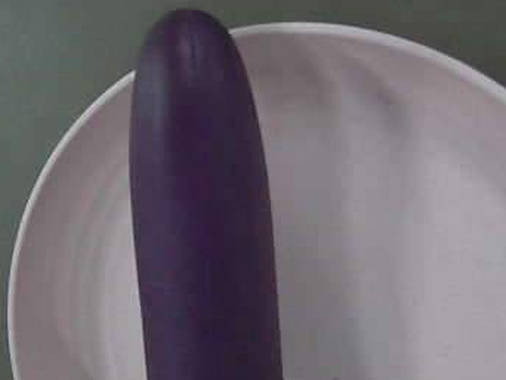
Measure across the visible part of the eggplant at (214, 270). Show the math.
Real span ≈ 3.9 cm
Edge pixels: (138, 276), (274, 266)
Span in the image = √((274 − 138)² + (276 − 266)²) = 136 px
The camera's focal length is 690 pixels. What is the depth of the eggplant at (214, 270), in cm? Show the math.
Depth = focal length × real span ÷ span in the image = 690 × 3.9 ÷ 136 = 19.8 cm
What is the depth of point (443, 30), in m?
0.207
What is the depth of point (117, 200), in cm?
24.8
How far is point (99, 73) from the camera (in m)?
0.260
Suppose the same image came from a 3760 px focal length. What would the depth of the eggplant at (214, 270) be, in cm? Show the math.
Depth = focal length × real span ÷ span in the image = 3760 × 3.9 ÷ 136 = 107.8 cm
